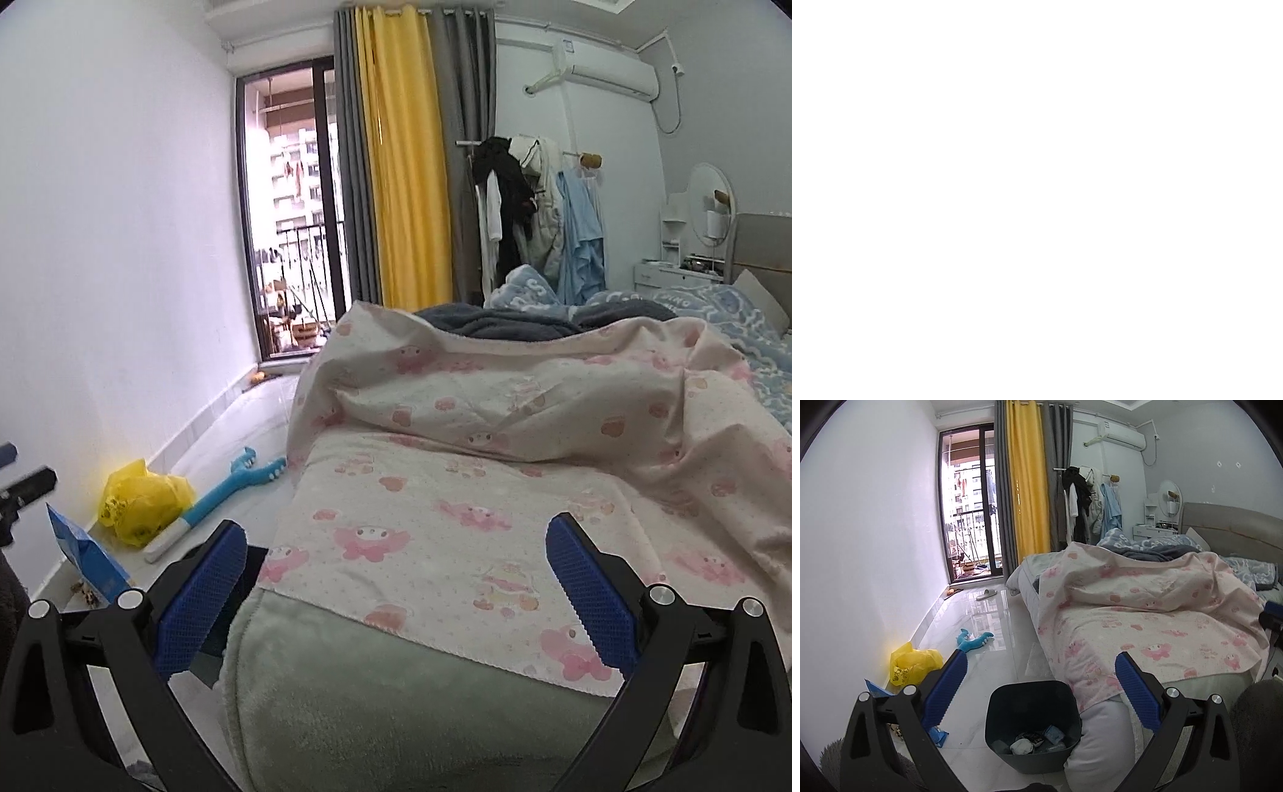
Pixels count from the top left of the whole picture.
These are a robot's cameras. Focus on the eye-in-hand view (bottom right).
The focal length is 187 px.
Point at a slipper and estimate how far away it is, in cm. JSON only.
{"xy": [987, 594], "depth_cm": 190.8}
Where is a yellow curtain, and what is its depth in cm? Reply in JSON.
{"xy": [1029, 484], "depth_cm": 181.4}
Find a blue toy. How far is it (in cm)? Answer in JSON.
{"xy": [972, 645], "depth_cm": 108.3}
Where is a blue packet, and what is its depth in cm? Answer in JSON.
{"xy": [937, 734], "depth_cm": 48.8}
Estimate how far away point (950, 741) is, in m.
0.505
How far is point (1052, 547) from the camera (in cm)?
217.9
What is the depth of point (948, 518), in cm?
221.1
